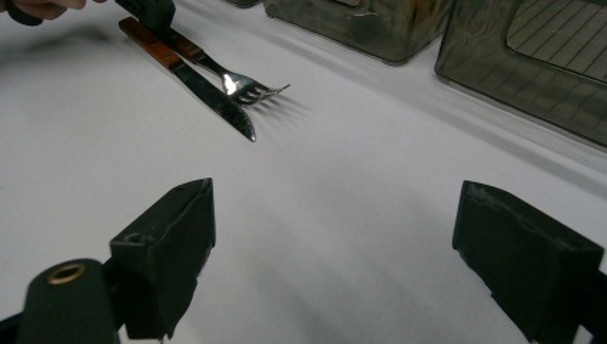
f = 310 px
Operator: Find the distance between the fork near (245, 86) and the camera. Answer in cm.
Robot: 21.6 centimetres.
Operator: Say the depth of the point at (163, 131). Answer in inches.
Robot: 7.8 inches.
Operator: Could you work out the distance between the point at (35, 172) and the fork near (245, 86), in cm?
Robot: 13.9 centimetres.
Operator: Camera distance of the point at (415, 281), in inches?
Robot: 4.9 inches.
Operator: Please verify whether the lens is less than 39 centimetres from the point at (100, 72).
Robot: Yep.
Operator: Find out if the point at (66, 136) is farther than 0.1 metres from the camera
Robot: Yep.
